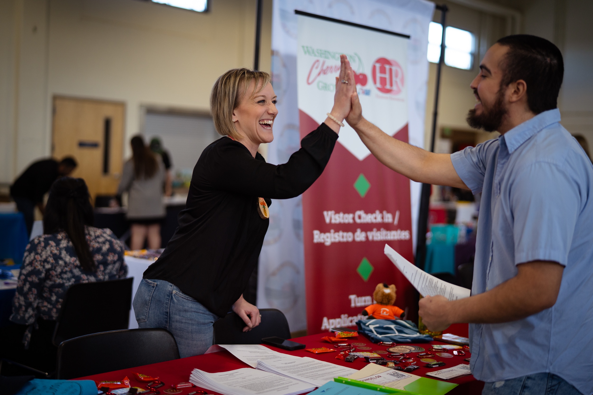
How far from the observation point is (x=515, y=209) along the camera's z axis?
1.09 m

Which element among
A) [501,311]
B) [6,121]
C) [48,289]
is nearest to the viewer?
[501,311]

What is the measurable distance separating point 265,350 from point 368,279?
1631mm

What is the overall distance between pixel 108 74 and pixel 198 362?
6.82m

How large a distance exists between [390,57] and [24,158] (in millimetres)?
5675

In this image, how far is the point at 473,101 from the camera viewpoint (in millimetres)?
10969

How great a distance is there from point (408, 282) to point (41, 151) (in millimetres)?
5839

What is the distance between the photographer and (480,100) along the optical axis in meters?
1.32

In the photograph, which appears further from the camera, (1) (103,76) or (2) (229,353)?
(1) (103,76)

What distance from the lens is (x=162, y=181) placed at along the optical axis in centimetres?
567

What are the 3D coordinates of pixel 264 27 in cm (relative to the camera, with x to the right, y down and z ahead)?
(-55, -295, 851)

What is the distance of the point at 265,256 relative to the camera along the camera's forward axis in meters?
2.81

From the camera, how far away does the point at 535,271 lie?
1.04m

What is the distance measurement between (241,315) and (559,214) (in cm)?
112

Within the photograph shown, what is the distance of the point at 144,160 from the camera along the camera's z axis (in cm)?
547

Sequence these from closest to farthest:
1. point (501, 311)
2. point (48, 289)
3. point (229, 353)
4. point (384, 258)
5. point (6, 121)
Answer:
point (501, 311)
point (229, 353)
point (48, 289)
point (384, 258)
point (6, 121)

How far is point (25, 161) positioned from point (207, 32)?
3.41 metres

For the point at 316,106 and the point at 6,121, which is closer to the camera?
the point at 316,106

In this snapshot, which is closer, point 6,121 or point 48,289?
point 48,289

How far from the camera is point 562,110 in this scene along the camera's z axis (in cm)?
1051

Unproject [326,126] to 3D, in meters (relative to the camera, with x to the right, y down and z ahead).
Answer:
(0.09, -0.22, 1.48)

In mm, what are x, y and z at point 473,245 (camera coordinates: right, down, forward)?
(1601, 431, 4434)

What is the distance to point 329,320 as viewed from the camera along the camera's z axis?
2.86 metres
